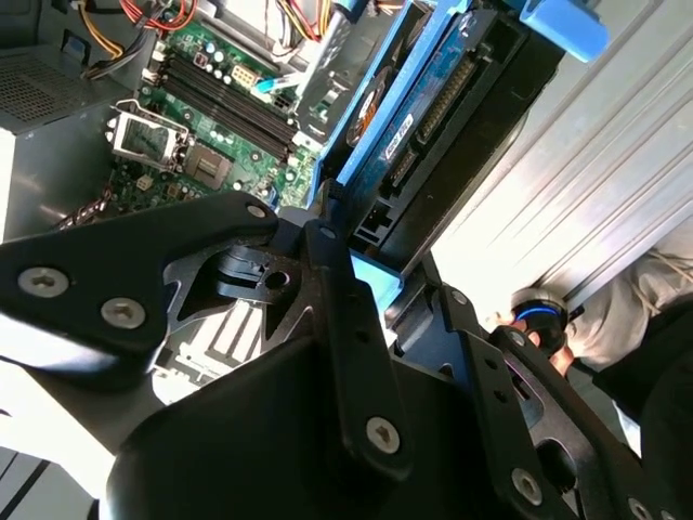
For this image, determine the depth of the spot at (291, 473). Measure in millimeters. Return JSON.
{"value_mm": 60}
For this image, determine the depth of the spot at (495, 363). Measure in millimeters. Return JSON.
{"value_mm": 96}
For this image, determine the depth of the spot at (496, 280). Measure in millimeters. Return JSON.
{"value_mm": 485}
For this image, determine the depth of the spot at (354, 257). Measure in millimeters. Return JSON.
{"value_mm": 130}
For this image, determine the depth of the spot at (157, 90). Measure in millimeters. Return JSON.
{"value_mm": 402}
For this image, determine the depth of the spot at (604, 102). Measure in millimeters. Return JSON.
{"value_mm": 375}
